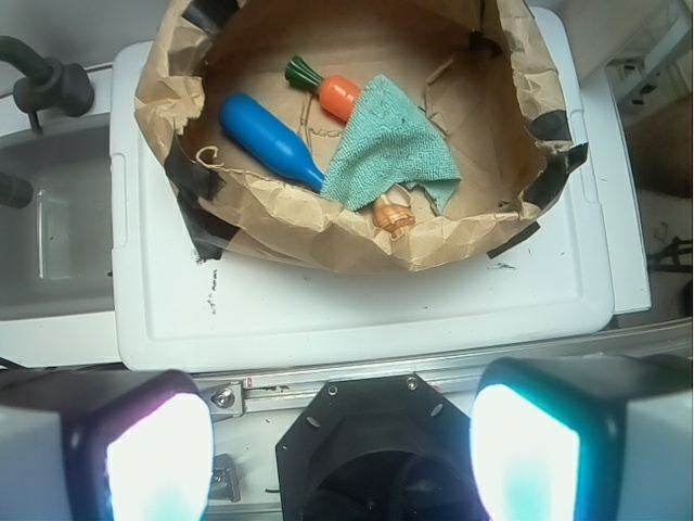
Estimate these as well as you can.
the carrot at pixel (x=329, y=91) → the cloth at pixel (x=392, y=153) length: 7.8 centimetres
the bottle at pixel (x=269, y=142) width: 3.5 centimetres
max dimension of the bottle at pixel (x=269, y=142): 10.4 centimetres
